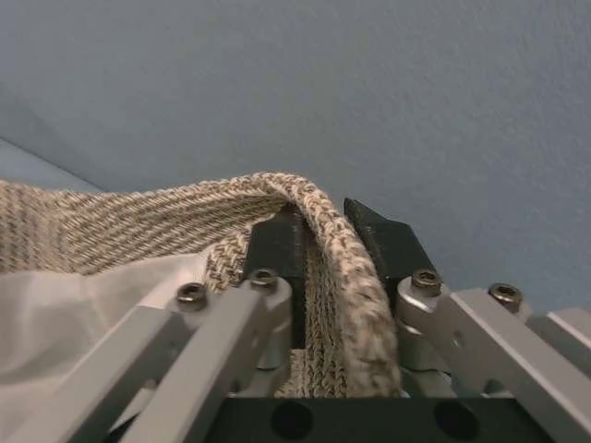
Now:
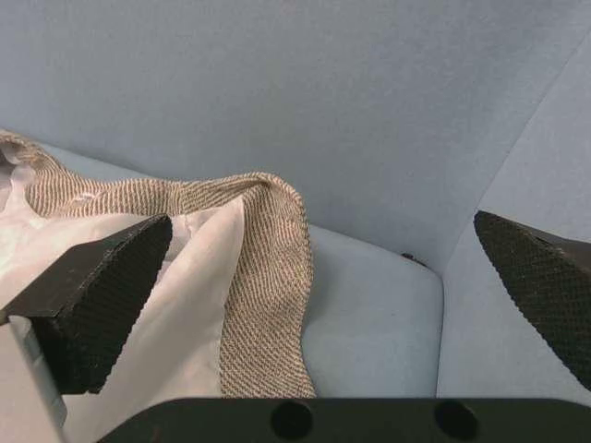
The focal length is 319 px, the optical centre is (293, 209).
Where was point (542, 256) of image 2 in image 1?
on the gripper
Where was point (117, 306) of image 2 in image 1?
on the gripper
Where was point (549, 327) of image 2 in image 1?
on the gripper
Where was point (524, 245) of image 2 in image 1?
on the gripper
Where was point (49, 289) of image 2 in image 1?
on the gripper
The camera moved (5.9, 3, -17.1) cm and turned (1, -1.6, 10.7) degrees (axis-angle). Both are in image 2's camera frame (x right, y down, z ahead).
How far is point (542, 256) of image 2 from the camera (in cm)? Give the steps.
In image 1: it moves with the camera, so can't triangulate
Depth ≈ 8.1 cm
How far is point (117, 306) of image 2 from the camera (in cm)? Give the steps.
In image 1: it moves with the camera, so can't triangulate
Depth ≈ 7.8 cm
